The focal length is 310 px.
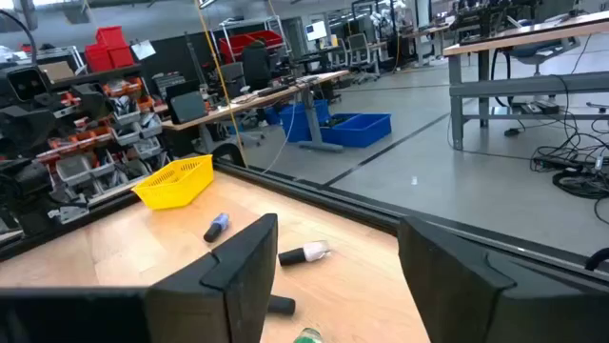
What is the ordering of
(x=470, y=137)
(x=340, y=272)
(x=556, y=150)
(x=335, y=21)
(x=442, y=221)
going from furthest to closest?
1. (x=335, y=21)
2. (x=470, y=137)
3. (x=556, y=150)
4. (x=442, y=221)
5. (x=340, y=272)

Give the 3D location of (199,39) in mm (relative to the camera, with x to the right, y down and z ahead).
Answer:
(-1420, -1795, 4078)

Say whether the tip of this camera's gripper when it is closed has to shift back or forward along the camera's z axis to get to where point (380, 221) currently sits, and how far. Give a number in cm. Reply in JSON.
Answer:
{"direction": "forward", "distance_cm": 27.2}

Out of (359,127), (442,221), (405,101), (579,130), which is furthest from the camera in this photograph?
(405,101)

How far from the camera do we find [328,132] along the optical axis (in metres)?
3.298

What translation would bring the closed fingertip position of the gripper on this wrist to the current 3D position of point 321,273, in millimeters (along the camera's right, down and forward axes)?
(6, 90, 227)

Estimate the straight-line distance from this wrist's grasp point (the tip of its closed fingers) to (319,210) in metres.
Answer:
0.358

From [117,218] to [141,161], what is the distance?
5.902ft

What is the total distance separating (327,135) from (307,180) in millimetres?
787

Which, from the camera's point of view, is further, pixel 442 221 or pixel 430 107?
pixel 430 107

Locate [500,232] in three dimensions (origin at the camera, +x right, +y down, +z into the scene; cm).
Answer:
(100.0, 30.1, 157.4)

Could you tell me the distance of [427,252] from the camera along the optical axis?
3.26 inches

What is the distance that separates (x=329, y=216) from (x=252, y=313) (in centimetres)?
36.9

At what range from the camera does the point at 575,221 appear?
1522 mm

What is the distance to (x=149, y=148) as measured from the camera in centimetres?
222.9

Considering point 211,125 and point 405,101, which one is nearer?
point 211,125

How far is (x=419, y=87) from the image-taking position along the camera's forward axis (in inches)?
194.73

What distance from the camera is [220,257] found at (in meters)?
0.071

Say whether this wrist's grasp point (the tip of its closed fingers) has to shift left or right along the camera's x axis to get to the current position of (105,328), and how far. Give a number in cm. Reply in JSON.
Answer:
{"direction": "left", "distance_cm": 3.4}

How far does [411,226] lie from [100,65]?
2411mm

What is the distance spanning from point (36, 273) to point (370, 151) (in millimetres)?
2784

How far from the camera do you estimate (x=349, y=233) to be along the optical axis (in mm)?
391

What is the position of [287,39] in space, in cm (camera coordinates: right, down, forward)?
(-29.7, -221.2, 503.9)

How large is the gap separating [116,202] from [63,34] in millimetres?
4669

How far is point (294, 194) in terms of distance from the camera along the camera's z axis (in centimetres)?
52.0

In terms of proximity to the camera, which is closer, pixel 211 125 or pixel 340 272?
pixel 340 272

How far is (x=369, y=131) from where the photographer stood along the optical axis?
3111 mm
